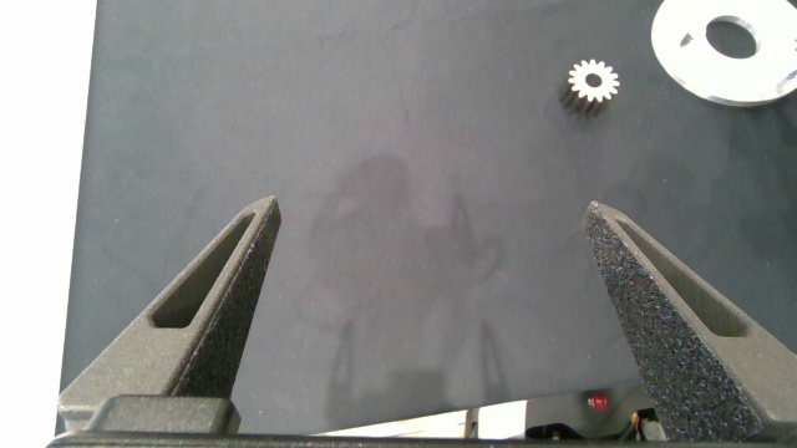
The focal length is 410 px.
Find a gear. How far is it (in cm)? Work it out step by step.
Position in the image: (590, 86)
Edges: (571, 77), (611, 100)
Size in the image = sqrt((611 - 571)^2 + (100 - 77)^2) = 46 px
Physical size: about 3.8 cm
Depth = focal length * physical size / size in the image = 410 * 3.8 / 46 = 33.9 cm
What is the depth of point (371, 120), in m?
0.36
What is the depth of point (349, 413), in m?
0.29
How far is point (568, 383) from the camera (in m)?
0.30
